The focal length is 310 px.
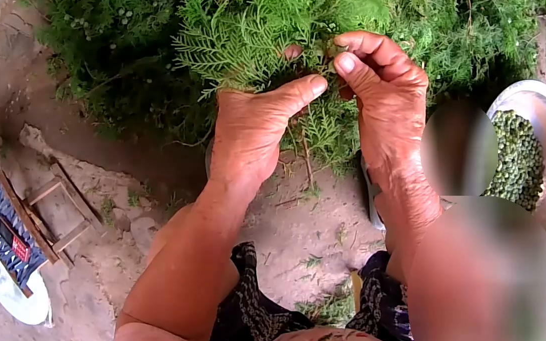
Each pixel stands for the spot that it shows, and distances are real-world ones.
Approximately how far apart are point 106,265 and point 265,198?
542mm

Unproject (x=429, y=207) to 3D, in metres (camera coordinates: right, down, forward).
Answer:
(0.131, 0.035, 0.235)

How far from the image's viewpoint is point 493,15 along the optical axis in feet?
1.666

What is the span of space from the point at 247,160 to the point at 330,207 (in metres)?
0.551

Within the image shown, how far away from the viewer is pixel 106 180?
0.771 m

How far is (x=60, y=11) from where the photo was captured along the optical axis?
48.9cm

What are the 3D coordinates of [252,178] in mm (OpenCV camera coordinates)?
(-16, 6, 247)

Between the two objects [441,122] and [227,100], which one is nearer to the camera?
[227,100]

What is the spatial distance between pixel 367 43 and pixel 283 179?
21.37 inches

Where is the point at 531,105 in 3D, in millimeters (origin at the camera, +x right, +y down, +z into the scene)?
(717, -143, 611)

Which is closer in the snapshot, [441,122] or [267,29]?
[267,29]

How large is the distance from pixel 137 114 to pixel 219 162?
1.953 feet

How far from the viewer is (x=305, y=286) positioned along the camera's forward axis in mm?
771

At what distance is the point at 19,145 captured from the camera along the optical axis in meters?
0.781

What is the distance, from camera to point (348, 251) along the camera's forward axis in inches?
29.89

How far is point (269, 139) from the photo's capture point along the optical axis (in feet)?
0.778

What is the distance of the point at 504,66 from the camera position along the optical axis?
625 millimetres

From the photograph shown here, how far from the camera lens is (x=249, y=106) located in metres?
0.232

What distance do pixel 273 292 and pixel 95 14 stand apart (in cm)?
81.2

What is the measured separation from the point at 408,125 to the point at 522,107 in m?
0.757
